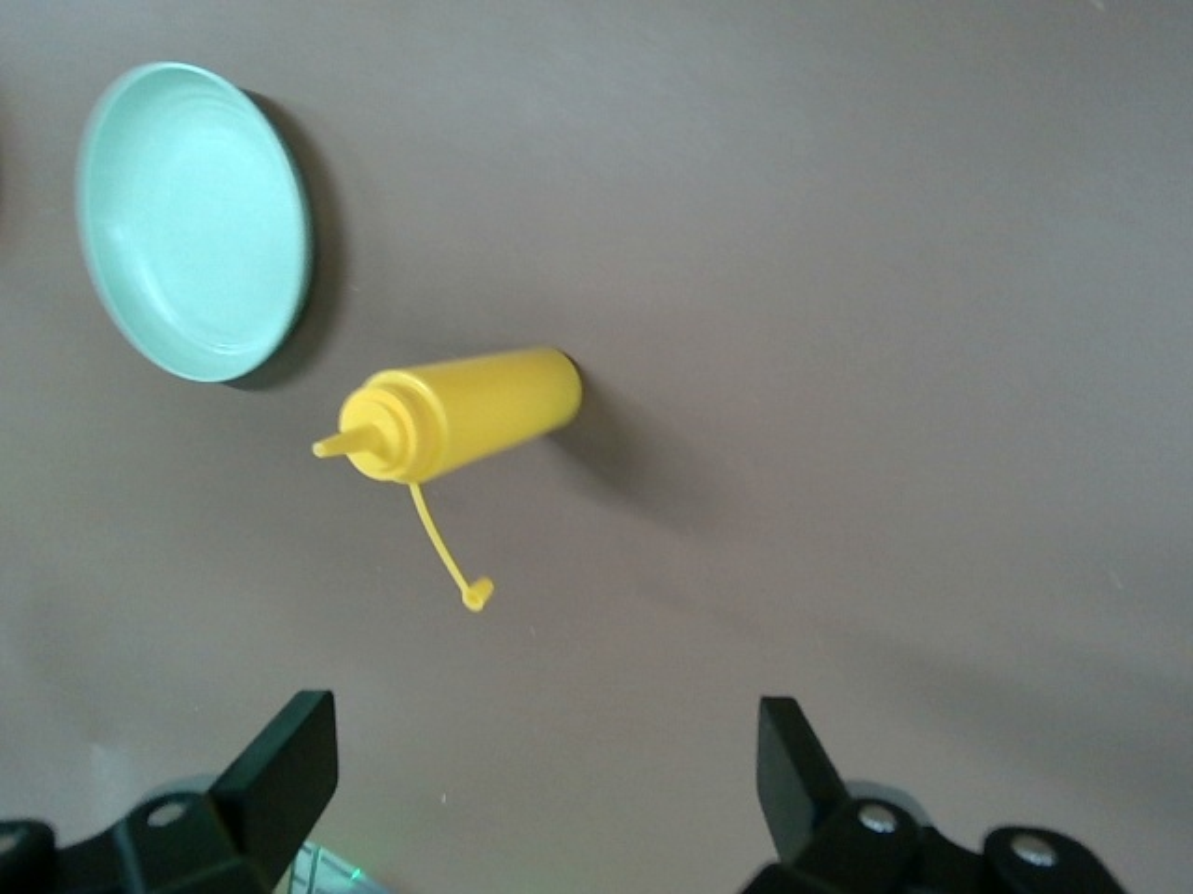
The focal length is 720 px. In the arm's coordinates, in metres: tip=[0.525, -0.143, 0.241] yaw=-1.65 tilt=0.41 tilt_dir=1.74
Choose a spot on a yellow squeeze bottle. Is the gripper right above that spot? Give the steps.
Yellow squeeze bottle: pixel (416, 423)
Going straight down, the gripper lands at: (753, 472)
Error right in the image ≈ -0.104 m
Error up in the image ≈ 0.045 m
Image right, in the arm's axes = (cos(yaw), sin(yaw)) = (cos(-1.65), sin(-1.65)) = (-0.079, -0.997)
Image up, in the arm's axes = (-sin(yaw), cos(yaw)) = (0.997, -0.079)
Move = error right × image right + error up × image up = -0.104 × (-0.079, -0.997) + 0.045 × (0.997, -0.079) = (0.053, 0.100) m
Target = tip + move = (0.525, -0.143) + (0.053, 0.100) = (0.578, -0.043) m
Distance to move = √(0.053² + 0.100²) = 0.113 m
Lined up (within 0.02 m)? 0.113 ≥ 0.02, so no
